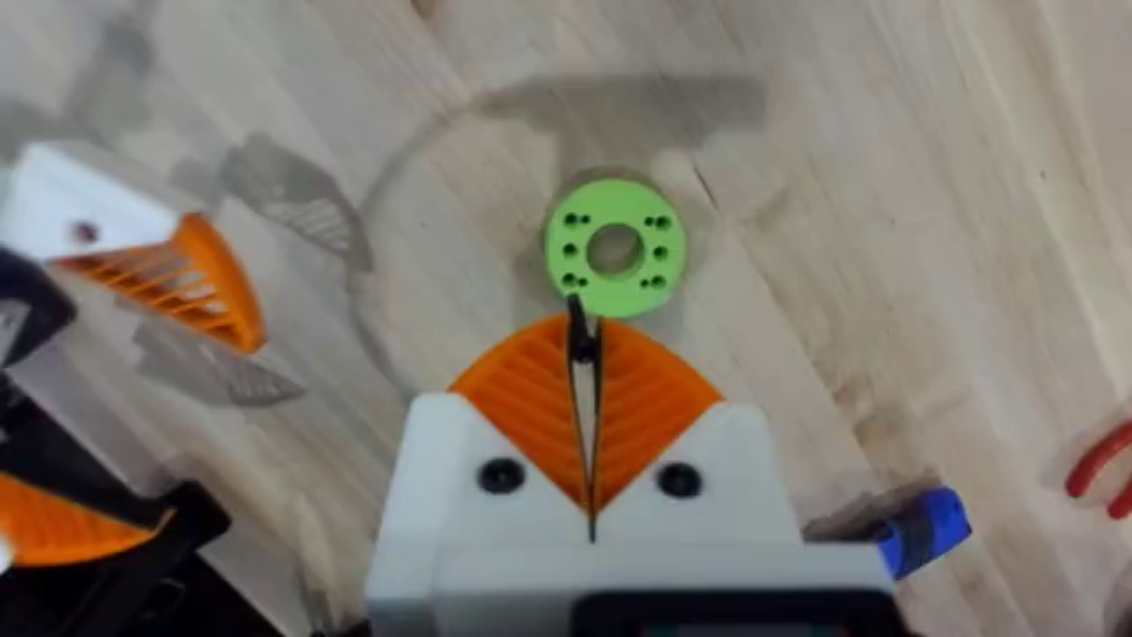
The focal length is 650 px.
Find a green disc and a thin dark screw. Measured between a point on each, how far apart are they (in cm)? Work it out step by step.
Green disc: at (614, 250), depth ~ 42.6 cm
Thin dark screw: at (579, 342), depth ~ 18.6 cm
Difference in the image plane ~ 5.4 cm
Depth difference = 42.6 - 18.6 = 24.0 cm
Straight-line distance = sqrt(difference in the image plane**2 + depth difference**2) = sqrt(5.4**2 + 24.0**2) = 24.6 cm
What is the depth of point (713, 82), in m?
0.40
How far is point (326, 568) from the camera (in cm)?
48.6
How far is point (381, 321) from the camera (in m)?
0.43
